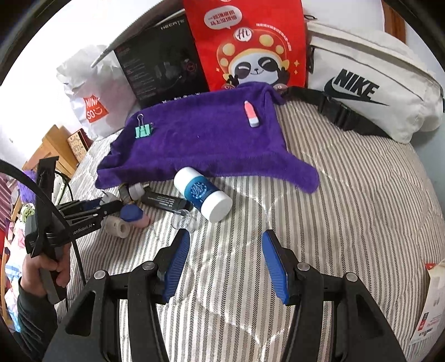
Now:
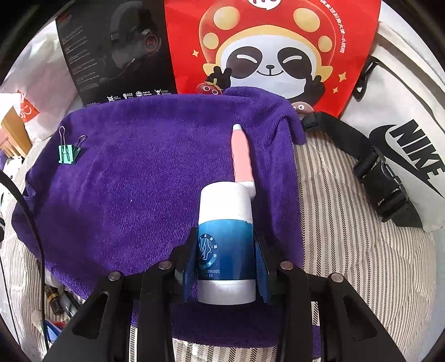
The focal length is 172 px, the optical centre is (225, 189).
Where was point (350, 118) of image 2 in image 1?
[312, 85]
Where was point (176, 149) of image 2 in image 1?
[217, 116]
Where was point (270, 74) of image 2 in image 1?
[257, 73]
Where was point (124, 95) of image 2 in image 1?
[175, 98]
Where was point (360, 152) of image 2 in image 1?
[319, 100]
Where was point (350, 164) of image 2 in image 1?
[315, 109]
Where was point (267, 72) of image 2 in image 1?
[255, 72]
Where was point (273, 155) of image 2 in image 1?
[265, 109]
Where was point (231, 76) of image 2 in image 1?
[238, 78]
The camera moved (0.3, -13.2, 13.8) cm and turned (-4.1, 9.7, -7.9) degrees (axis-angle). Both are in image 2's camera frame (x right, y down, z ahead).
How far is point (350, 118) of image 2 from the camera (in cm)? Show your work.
Same point in image 1: (312, 85)
Lens distortion: too large to triangulate
Depth ≈ 17.2 cm
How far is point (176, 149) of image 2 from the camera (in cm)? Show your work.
Same point in image 1: (217, 116)
Lens distortion: too large to triangulate
Depth ≈ 16.8 cm
